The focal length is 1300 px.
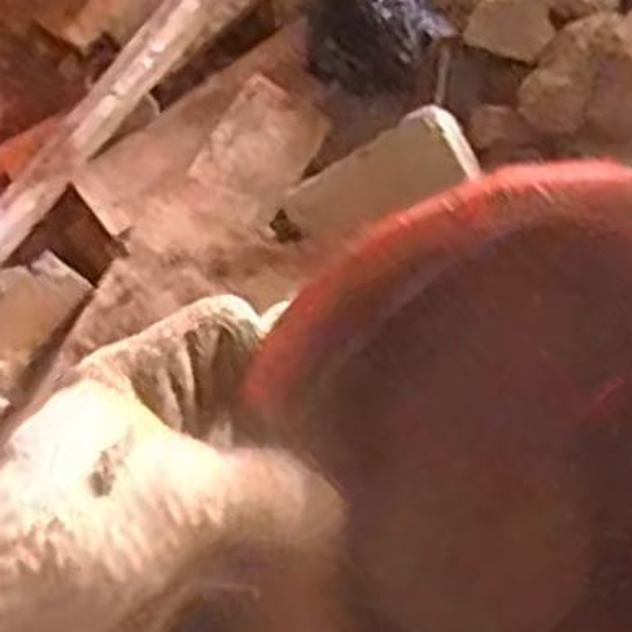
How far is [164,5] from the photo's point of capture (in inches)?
59.90

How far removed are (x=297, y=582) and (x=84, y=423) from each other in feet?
3.28

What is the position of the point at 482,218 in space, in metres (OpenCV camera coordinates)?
(0.054, -0.032, 0.417)

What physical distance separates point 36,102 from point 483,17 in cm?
56.1

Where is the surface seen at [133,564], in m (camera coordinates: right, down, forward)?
(-0.054, 0.072, 0.389)

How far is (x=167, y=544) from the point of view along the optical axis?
392 millimetres

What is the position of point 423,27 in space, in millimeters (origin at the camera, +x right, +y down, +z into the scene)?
(128, -343, 1517)

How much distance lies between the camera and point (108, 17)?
1.58 meters

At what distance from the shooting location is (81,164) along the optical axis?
1464 millimetres

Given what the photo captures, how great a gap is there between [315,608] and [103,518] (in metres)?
1.01

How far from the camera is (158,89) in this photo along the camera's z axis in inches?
61.96

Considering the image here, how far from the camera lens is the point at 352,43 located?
150.0 centimetres

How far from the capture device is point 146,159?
1539 millimetres

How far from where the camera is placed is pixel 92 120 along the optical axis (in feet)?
4.83

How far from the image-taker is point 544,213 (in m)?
0.42

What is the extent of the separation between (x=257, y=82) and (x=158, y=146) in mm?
142

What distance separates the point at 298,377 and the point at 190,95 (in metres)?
1.16

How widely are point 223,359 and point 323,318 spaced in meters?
0.04
